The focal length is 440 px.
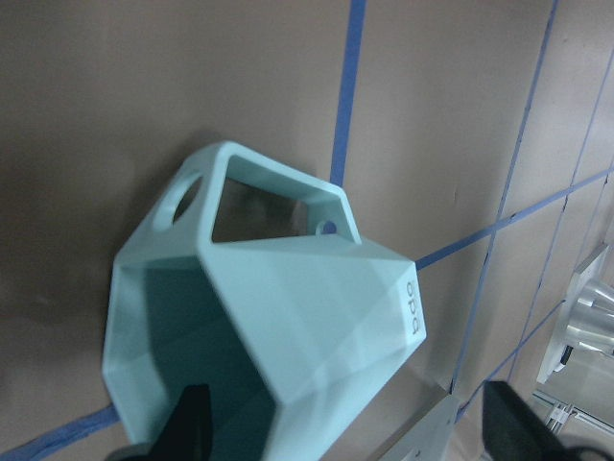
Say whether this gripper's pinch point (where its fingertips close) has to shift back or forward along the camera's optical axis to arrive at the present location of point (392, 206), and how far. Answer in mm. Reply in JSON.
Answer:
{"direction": "forward", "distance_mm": 103}

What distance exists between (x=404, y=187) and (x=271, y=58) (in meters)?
0.130

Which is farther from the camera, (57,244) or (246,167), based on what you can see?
(246,167)

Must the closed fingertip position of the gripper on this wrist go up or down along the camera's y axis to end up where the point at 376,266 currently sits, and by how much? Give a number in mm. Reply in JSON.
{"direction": "up", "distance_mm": 45}

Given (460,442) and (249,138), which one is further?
(460,442)

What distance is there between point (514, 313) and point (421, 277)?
330 millimetres

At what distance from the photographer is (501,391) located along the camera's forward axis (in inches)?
5.28

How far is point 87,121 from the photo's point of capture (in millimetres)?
124

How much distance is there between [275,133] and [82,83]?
0.245 feet

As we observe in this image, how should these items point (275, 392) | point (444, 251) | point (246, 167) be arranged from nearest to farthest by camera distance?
point (275, 392), point (246, 167), point (444, 251)

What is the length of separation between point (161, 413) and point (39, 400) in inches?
1.49

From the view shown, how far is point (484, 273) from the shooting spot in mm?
434

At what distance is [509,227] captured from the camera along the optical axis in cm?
44.4

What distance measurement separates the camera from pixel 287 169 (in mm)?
162

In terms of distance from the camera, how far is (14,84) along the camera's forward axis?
0.109m

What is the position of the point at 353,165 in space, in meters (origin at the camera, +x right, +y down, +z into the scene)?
(0.022, -0.033, 0.221)

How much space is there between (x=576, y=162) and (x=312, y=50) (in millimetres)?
517

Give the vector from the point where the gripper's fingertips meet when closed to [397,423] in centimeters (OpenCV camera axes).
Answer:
(6.5, 10.9, 22.9)

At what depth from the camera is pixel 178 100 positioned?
0.466 ft

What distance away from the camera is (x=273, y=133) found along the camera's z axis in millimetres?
176

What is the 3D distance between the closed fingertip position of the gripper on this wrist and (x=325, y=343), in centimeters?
4.7

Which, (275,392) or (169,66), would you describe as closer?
(275,392)

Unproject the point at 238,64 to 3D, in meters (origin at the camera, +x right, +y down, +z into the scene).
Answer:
(-0.025, -0.058, 0.154)

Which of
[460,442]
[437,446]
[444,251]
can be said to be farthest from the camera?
[460,442]

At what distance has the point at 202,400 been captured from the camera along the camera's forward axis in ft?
0.446

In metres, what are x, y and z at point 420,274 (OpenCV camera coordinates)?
(0.081, 0.030, 0.323)

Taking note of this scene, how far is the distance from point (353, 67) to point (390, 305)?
107 mm
